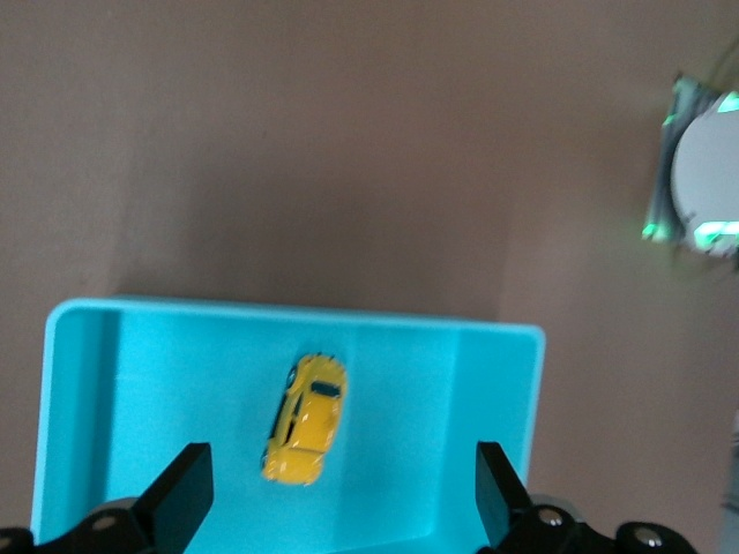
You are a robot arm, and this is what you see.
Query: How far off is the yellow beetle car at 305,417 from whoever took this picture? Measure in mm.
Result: About 338 millimeters
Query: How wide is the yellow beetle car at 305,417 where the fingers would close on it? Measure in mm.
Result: About 48 millimeters
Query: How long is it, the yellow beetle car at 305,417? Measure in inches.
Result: About 4.1 inches
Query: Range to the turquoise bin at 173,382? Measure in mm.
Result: About 334 millimeters
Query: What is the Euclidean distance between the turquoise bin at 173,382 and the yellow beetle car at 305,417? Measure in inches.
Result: About 4.0 inches
